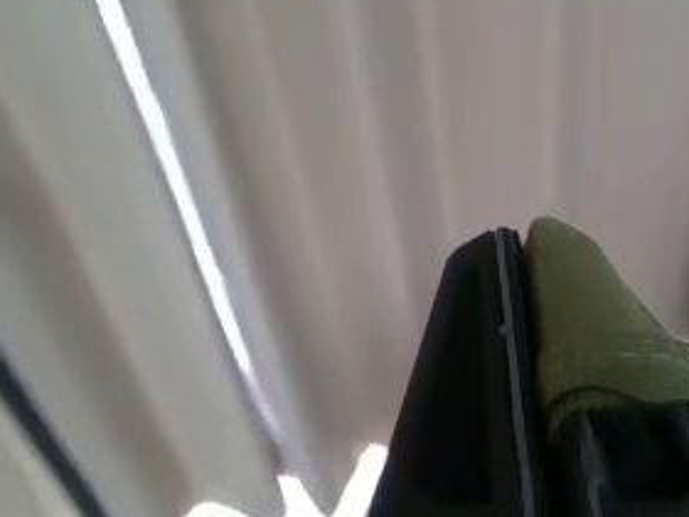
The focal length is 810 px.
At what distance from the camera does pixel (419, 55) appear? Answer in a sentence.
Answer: Pixel (419, 55) lies at roughly 799 mm from the camera.
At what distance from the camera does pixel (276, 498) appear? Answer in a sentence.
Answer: Pixel (276, 498) lies at roughly 1135 mm from the camera.
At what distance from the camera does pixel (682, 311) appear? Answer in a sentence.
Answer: Pixel (682, 311) lies at roughly 1132 mm from the camera.
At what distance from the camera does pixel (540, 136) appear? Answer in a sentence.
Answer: Pixel (540, 136) lies at roughly 836 mm from the camera.
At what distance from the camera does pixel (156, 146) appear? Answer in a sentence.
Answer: Pixel (156, 146) lies at roughly 742 mm from the camera.
